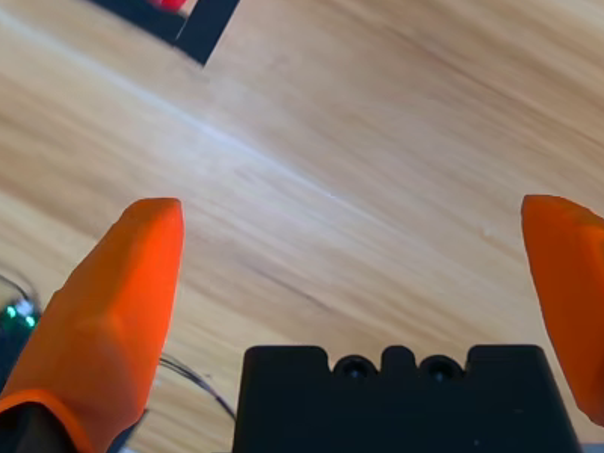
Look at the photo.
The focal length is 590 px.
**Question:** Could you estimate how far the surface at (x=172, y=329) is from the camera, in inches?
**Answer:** 14.4

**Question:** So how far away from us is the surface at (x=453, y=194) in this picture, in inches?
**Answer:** 13.4

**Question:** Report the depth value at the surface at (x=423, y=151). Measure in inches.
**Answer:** 13.1

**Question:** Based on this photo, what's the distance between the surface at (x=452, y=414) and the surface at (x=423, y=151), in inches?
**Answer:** 10.7

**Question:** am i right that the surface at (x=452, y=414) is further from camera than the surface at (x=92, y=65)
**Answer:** No

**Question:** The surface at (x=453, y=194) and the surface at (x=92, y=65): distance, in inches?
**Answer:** 8.5

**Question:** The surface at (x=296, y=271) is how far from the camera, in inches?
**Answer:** 14.0

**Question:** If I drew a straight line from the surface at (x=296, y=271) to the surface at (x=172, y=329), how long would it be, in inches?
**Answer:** 3.3

